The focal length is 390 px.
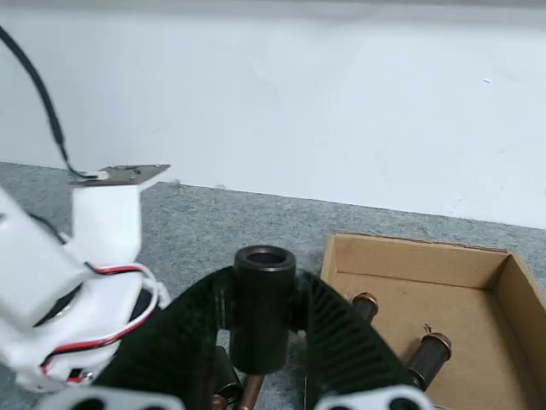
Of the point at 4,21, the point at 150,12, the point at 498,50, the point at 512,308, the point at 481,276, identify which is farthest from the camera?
the point at 4,21

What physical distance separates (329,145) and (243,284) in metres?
0.349

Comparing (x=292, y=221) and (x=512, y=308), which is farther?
(x=292, y=221)

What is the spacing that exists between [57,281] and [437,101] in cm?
37.4

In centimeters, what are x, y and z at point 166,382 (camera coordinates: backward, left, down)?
(-7.9, 2.1, 3.6)

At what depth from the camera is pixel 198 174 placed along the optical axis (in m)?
0.495

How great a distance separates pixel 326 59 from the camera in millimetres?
396

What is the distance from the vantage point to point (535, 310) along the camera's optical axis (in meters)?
0.263

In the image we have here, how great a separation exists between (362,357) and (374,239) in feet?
0.814

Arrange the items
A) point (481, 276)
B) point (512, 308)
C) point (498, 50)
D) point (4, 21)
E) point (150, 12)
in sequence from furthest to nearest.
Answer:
point (4, 21)
point (150, 12)
point (498, 50)
point (481, 276)
point (512, 308)

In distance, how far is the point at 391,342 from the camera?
0.275 m

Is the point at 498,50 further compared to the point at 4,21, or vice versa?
the point at 4,21

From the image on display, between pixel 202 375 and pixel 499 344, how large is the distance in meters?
0.266

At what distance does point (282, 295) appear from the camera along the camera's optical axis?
112 mm

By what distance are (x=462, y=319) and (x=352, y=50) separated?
0.875 ft

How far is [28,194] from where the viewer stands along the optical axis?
475 millimetres

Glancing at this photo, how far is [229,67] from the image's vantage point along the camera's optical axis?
0.423m

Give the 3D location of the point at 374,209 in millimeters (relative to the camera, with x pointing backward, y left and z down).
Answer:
(-458, -120, 6)

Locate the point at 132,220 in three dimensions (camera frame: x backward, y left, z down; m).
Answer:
(-0.175, 0.063, 0.007)

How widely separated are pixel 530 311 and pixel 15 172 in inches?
23.55

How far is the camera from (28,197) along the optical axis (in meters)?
0.466

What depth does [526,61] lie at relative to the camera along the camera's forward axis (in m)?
0.357

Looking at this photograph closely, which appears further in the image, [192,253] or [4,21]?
[4,21]
